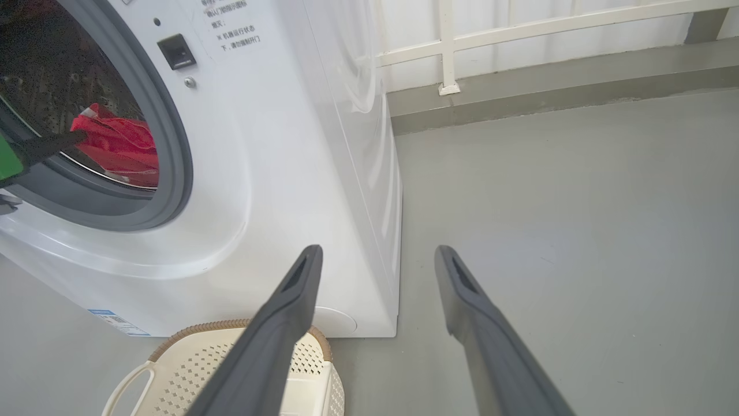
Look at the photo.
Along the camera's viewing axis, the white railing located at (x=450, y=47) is 800 millimeters out.
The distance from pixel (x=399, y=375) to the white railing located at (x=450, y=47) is 829 millimeters.
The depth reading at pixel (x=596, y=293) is 417 millimeters.
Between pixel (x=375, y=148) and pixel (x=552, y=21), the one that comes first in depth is pixel (x=375, y=148).
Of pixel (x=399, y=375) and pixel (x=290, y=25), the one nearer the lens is pixel (x=290, y=25).
